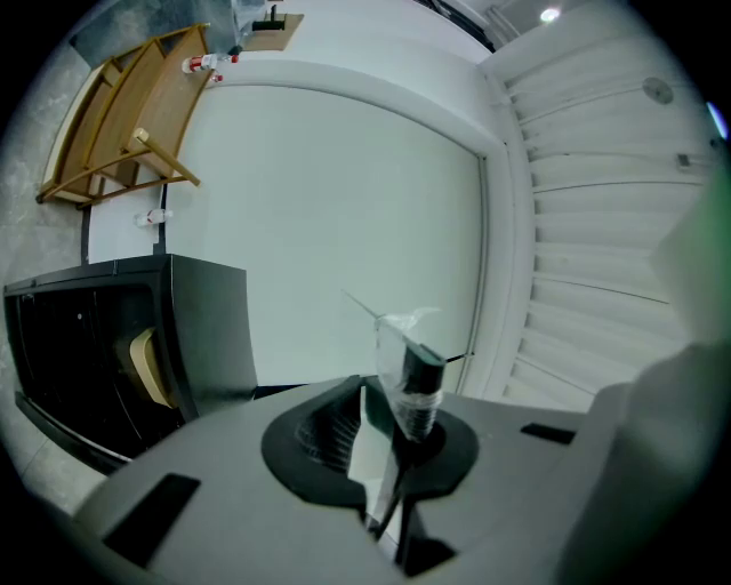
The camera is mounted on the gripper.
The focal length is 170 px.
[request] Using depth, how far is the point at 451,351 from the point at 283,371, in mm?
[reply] 1272 millimeters
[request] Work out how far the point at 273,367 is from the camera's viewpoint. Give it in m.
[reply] 0.847 meters
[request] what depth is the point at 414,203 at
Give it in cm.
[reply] 96.4 centimeters
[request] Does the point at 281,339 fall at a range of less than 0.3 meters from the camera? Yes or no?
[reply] No
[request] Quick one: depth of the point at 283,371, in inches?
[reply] 34.3 inches
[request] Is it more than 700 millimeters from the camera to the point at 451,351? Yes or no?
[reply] Yes
